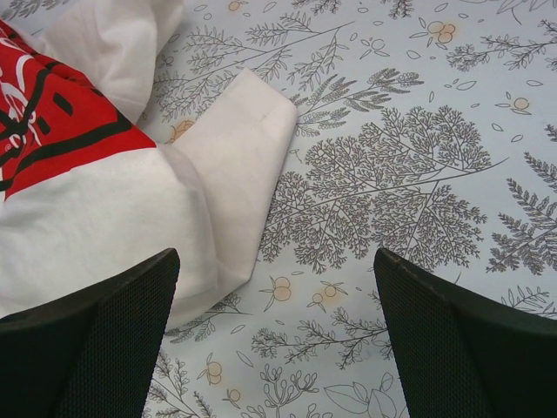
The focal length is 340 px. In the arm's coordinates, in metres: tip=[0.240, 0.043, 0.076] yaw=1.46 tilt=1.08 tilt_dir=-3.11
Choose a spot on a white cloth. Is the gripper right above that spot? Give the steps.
White cloth: pixel (85, 224)
Where the gripper would land: (305, 263)
Offset right in the picture ≈ -0.111 m
Offset up in the picture ≈ 0.020 m
Picture right, in the arm's axes = (cos(yaw), sin(yaw)) = (cos(1.46), sin(1.46)) = (0.111, 0.994)
Picture up, in the arm's axes = (-sin(yaw), cos(yaw)) = (-0.994, 0.111)
Move = offset right × picture right + offset up × picture up = -0.111 × (0.111, 0.994) + 0.020 × (-0.994, 0.111) = (-0.032, -0.108) m
Target = tip + move = (0.240, 0.043) + (-0.032, -0.108) = (0.208, -0.065) m
Length of the move = √((-0.032)² + (-0.108)²) = 0.113 m
Lined up (within 0.02 m)? 0.113 ≥ 0.02, so no
